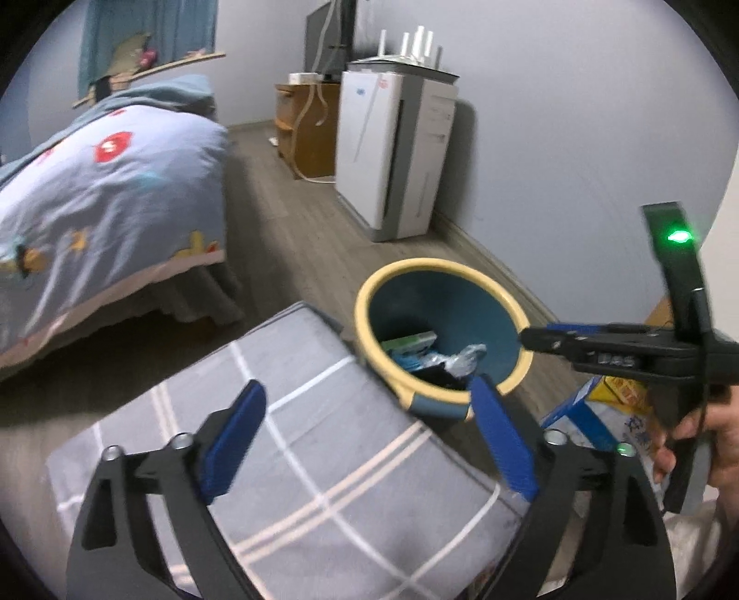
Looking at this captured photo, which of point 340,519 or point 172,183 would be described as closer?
point 340,519

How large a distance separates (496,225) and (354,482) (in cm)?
80.8

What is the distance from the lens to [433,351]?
57.4 cm

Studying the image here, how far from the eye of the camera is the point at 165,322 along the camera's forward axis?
0.62 meters

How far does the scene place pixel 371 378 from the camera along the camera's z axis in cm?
33.8

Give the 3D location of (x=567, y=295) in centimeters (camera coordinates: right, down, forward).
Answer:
(53.3, -2.7, 63.3)

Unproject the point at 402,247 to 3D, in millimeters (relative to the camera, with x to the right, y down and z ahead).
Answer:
(111, -200, 959)

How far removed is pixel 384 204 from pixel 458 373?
58.9 centimetres

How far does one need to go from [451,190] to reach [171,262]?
89.1 centimetres

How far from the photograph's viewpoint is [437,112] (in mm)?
684

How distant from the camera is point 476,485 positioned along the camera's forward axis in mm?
250

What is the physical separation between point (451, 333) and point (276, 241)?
2.187ft

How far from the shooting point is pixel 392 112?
0.65 metres

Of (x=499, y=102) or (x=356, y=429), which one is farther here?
(x=499, y=102)

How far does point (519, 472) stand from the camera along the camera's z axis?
6.0cm

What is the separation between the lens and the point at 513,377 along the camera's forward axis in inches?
12.61

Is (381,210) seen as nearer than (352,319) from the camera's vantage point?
No

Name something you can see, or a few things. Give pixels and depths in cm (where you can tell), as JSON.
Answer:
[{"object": "blue quilt", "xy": [102, 185]}, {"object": "white air purifier", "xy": [391, 153], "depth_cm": 74.0}, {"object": "wooden cabinet", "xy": [301, 128], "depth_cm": 110.4}, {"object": "grey checked cushion", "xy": [322, 462], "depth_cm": 26.3}]
